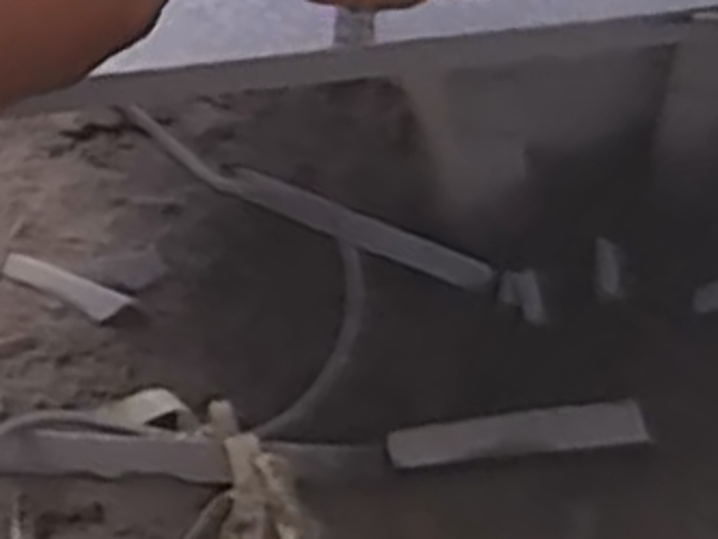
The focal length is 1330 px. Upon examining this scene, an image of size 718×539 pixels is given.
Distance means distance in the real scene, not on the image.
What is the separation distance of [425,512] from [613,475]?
8.8cm

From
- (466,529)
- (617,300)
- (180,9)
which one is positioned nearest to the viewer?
(180,9)

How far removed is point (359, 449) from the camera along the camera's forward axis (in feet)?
2.059

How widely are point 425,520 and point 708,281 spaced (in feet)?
0.651

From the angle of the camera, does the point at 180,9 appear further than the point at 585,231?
No

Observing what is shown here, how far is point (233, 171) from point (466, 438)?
20.4 cm

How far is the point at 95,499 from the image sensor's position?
0.620 metres

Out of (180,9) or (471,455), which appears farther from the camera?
(471,455)

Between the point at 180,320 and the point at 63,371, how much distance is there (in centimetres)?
6.5

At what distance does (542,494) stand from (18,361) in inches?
10.51

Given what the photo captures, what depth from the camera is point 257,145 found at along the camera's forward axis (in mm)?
763

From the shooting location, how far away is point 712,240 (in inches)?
27.63

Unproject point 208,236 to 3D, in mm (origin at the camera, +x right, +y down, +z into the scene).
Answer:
(-82, -18, 718)

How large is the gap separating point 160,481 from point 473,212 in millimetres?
213

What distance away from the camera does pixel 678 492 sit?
609 mm

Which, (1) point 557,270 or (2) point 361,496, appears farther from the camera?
(1) point 557,270

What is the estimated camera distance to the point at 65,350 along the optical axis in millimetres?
673

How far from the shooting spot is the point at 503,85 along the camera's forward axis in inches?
24.45

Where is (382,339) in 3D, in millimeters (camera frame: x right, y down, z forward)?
(12, 35, 665)

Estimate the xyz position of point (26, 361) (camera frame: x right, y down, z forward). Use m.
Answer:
(-0.167, 0.046, 0.668)

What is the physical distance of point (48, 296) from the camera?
2.268 feet

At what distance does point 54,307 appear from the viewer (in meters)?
0.687

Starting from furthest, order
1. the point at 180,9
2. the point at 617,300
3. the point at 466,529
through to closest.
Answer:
the point at 617,300
the point at 466,529
the point at 180,9
